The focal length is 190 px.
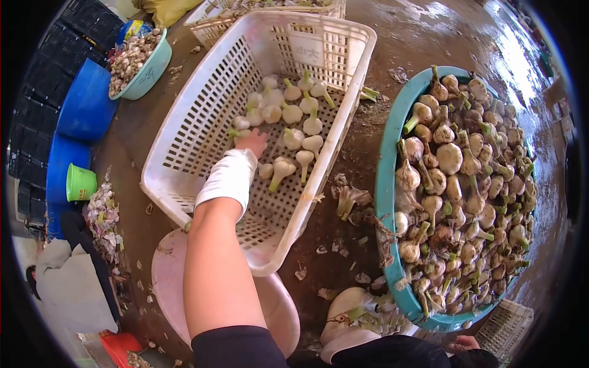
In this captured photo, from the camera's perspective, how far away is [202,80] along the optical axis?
0.361 metres

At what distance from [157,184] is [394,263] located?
0.518 m

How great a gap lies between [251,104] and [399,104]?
1.358 ft

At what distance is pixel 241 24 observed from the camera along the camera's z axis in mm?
361

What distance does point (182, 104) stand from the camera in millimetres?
343

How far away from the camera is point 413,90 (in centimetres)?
33.2

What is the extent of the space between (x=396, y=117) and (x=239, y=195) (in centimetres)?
32.8

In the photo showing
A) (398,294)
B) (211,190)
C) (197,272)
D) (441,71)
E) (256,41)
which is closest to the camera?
(197,272)

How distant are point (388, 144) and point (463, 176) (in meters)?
0.226

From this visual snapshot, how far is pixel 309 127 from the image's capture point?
0.523 metres

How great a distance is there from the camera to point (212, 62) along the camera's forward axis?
1.177 feet

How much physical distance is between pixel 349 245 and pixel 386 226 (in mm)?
226

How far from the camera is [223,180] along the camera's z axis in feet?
0.847

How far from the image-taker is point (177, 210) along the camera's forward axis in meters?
0.304

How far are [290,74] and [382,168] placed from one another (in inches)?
18.64

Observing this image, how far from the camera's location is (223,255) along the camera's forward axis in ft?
0.576

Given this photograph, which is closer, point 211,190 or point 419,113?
point 211,190

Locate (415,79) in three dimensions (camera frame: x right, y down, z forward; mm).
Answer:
(294, -235, 337)

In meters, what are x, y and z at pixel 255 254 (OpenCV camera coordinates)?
(-0.066, 0.133, 0.301)

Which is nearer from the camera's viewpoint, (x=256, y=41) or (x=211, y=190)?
(x=211, y=190)

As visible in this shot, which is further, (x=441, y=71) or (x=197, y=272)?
(x=441, y=71)

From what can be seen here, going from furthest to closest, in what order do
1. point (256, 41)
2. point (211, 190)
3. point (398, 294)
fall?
point (256, 41) → point (398, 294) → point (211, 190)

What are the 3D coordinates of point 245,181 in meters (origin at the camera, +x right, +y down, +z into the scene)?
(-0.078, 0.007, 0.298)
